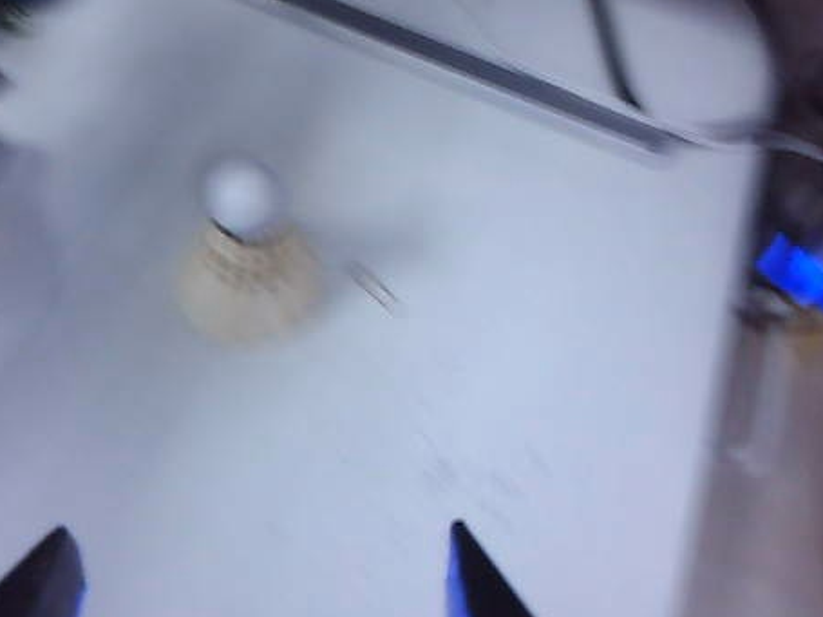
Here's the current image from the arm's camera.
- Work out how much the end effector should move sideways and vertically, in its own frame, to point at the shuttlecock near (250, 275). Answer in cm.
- left by 3.2 cm, down by 10.4 cm
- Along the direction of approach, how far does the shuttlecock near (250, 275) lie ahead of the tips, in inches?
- approximately 7.7 in
